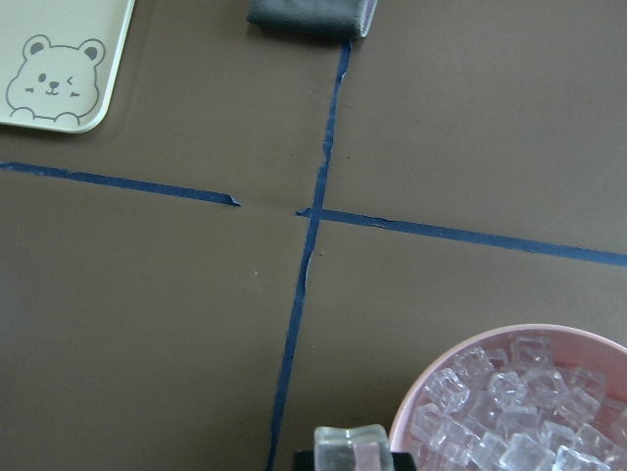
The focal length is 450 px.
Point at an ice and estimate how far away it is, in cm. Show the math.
Location: (445, 390)
Edges: (435, 403), (459, 379)
Size in the image = sqrt((459 - 435)^2 + (403 - 379)^2) = 34 px
Real size: about 2.5 cm
Depth = focal length * real size / size in the image = 450 * 2.5 / 34 = 33.1 cm
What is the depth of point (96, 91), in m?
0.482
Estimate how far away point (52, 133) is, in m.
0.481
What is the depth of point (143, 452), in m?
0.414
